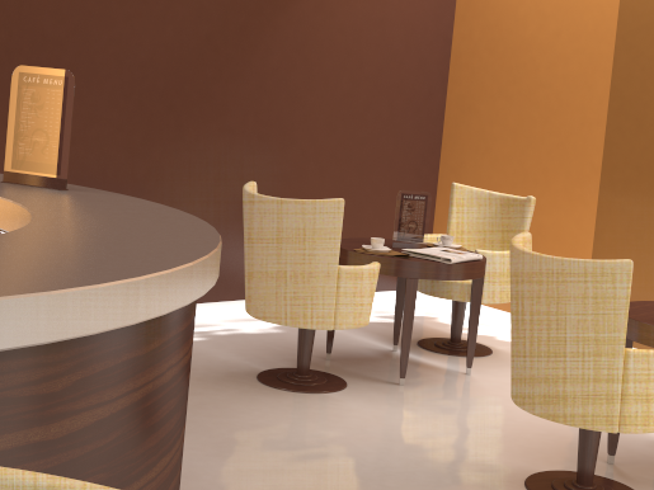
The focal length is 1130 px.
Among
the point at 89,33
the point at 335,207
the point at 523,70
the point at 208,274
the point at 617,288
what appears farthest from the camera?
the point at 523,70

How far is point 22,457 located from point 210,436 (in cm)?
278

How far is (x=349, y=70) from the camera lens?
309 inches

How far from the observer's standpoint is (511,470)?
4.87 meters

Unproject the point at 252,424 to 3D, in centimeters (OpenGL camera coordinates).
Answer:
(-34, -81, -517)

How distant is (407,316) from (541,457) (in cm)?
123

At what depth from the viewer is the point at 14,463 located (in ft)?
7.20

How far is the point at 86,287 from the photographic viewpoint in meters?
2.21

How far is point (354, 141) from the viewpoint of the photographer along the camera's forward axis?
26.2 ft

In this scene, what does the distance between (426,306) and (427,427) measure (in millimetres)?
3170

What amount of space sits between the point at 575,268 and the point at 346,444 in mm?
1402

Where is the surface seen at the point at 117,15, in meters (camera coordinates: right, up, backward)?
(-1.21, 1.33, -6.45)

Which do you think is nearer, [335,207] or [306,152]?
[335,207]

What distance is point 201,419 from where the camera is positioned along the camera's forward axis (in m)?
5.18

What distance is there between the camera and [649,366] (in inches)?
168

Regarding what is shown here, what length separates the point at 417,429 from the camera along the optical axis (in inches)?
210

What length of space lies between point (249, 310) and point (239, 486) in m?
1.56

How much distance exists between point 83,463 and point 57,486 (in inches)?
36.9

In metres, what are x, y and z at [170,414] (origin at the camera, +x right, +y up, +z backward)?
(-0.38, -0.41, -2.78)

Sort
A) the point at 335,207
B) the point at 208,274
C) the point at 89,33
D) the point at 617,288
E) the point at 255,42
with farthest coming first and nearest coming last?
the point at 255,42
the point at 89,33
the point at 335,207
the point at 617,288
the point at 208,274

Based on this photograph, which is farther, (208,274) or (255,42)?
(255,42)

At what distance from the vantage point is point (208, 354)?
6394 millimetres
